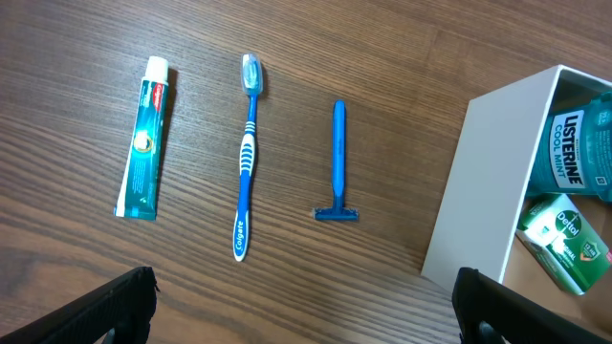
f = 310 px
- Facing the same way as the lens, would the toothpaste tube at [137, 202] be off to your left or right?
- left
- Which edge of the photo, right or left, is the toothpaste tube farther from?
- right
